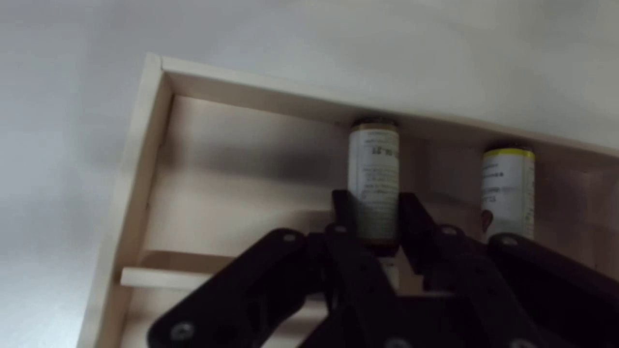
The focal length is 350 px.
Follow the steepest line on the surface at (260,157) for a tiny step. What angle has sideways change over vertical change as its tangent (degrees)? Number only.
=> 88
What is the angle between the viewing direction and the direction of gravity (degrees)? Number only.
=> 18
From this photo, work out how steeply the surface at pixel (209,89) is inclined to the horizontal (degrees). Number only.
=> 84
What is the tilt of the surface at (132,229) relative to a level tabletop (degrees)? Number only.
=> 81
